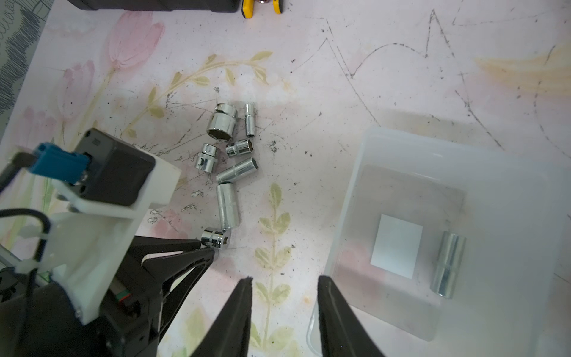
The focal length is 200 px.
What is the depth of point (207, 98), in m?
0.27
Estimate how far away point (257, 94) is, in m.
0.25
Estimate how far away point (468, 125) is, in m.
0.19
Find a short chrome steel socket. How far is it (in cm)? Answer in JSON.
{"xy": [241, 148], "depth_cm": 22.6}
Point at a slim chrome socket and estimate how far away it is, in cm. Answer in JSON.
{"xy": [244, 167], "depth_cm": 22.2}
